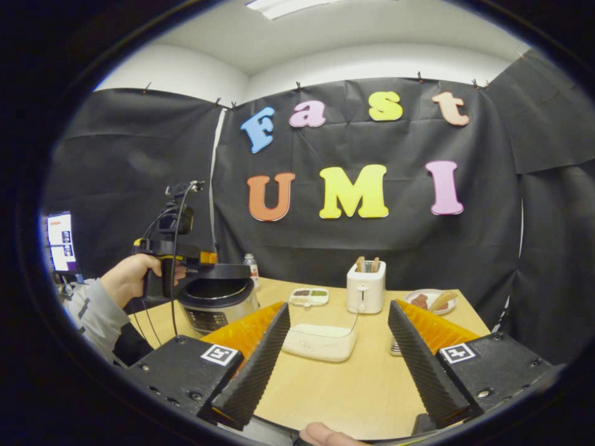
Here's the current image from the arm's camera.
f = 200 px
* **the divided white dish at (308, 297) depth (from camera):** 77.2cm.
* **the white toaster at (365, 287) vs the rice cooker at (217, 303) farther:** The white toaster.
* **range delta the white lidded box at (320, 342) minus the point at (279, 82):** -82.8cm.
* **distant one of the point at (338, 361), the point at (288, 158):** The point at (288, 158).
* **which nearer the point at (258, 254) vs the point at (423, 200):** The point at (423, 200).
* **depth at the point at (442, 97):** 73.9cm.
